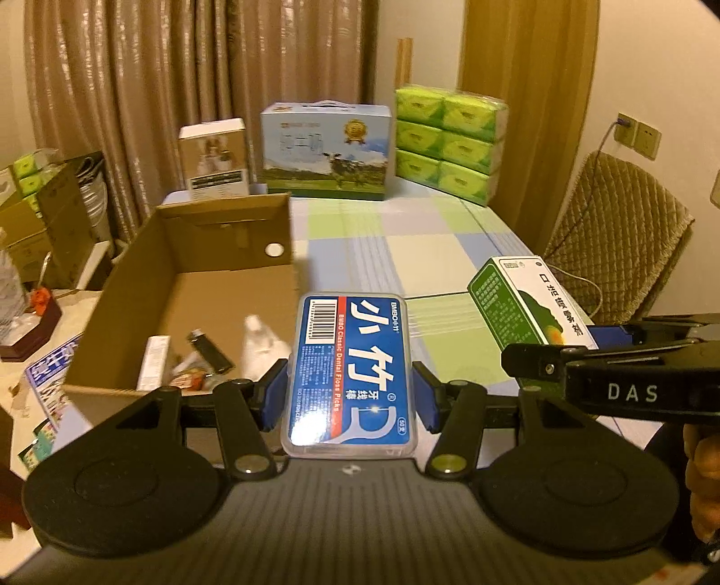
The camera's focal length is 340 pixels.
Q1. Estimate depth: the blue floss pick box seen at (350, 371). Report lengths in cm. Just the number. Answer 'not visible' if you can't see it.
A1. 12.5

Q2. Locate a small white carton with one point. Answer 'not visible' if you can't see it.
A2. (153, 362)

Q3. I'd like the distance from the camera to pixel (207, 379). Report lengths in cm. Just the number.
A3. 34.0

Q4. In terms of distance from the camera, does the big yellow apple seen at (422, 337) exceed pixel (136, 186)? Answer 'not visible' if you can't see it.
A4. not visible

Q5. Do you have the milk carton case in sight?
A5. yes

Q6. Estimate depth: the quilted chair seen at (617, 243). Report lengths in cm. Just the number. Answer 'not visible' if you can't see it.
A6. 72.8

